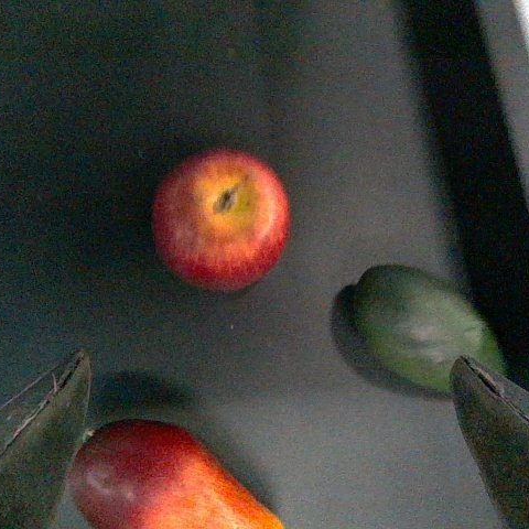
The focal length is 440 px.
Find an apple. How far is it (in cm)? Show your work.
Pixel: (219, 218)
Edge pixels: (221, 149), (221, 290)
Apparent span = 290 - 149 = 141 px
Actual span: about 7.5 cm
Distance from the camera = focal length * actual span / apparent span = 440 * 7.5 / 141 = 23.4 cm
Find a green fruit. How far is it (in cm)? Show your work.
Pixel: (423, 327)
Edge pixels: (386, 368), (462, 296)
Apparent span = sqrt((462 - 386)^2 + (368 - 296)^2) = 105 px
Actual span: about 5.7 cm
Distance from the camera = focal length * actual span / apparent span = 440 * 5.7 / 105 = 23.9 cm
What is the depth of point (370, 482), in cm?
25.5
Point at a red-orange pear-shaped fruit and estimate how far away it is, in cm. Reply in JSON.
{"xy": [163, 479], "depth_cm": 20.5}
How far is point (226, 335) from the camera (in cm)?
27.1
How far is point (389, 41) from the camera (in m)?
0.33
